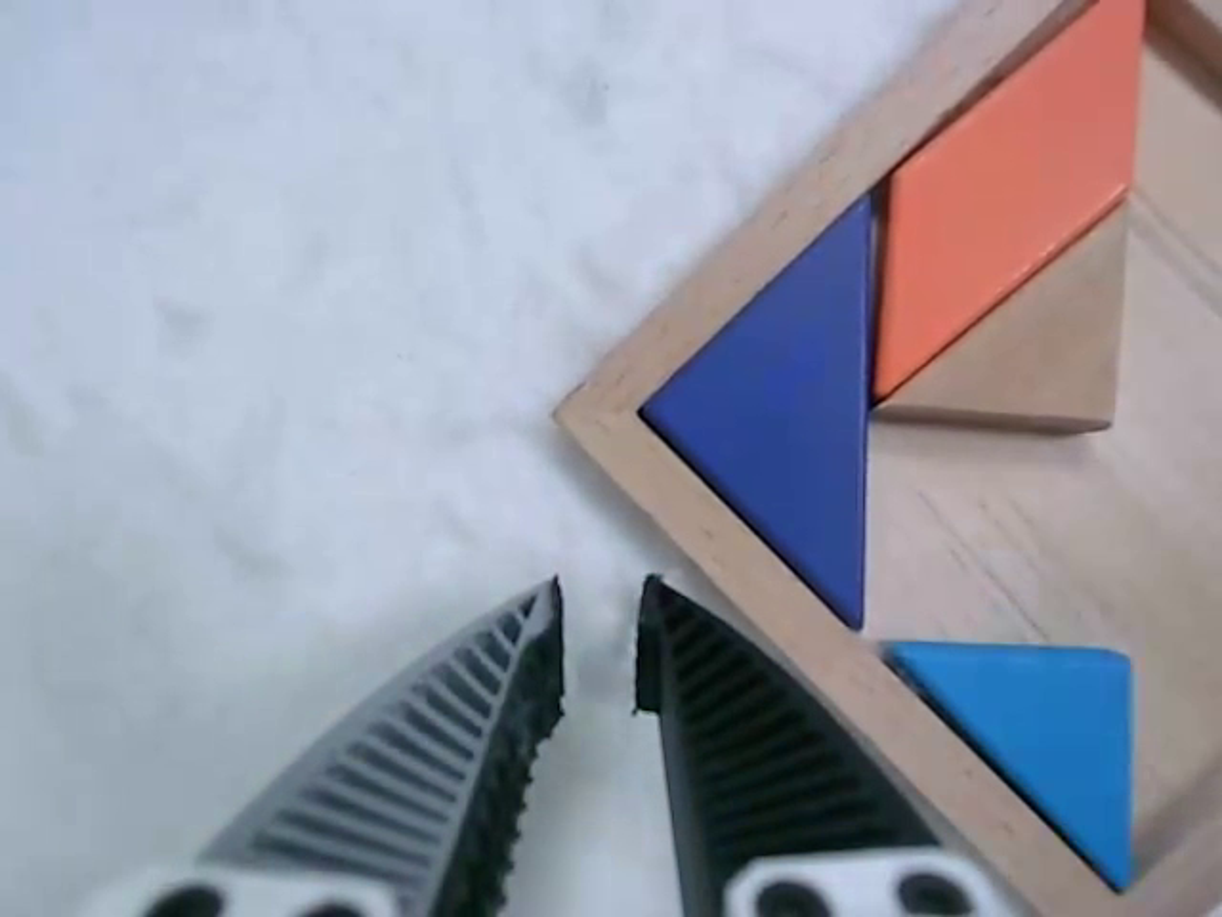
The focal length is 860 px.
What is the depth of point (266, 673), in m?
0.145
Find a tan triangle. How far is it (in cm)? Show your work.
Pixel: (1033, 367)
Opposite edges: (996, 306), (1097, 428)
Apparent span = √((1097 − 996)² + (428 − 306)²) = 158 px
Physical span ≈ 2.3 cm
Distance = focal length × physical span / apparent span = 860 × 2.3 / 158 = 12.5 cm
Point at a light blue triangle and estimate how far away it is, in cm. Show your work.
Pixel: (1045, 711)
Opposite edges: (1000, 773), (1120, 653)
Apparent span = √((1120 − 1000)² + (773 − 653)²) = 170 px
Physical span ≈ 2.5 cm
Distance = focal length × physical span / apparent span = 860 × 2.5 / 170 = 12.6 cm
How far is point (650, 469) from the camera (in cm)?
13.3
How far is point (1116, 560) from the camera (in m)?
0.132
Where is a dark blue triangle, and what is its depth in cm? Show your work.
Pixel: (760, 411)
Opposite edges: (644, 408), (865, 413)
Apparent span = √((865 − 644)² + (413 − 408)²) = 221 px
Physical span ≈ 3.3 cm
Distance = focal length × physical span / apparent span = 860 × 3.3 / 221 = 12.8 cm
